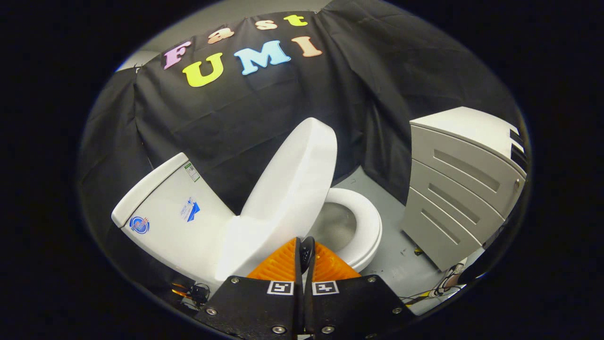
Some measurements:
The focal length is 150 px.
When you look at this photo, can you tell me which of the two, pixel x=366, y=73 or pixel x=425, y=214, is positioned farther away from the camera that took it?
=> It's pixel x=366, y=73.
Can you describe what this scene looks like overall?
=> A fisheye view shows a white toilet in front of a black cloth backdrop decorated with colorful letters. A pale cabinet stands to the right on a grey floor. A gripper with orange fingers and black-and-white markers reaches in from the bottom.
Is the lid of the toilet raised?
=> Yes, the toilet lid is up.
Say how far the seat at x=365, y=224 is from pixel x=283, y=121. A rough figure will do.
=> They're about 852 mm apart.
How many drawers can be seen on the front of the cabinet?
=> Three drawers.
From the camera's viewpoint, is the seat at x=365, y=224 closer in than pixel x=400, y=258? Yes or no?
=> Yes
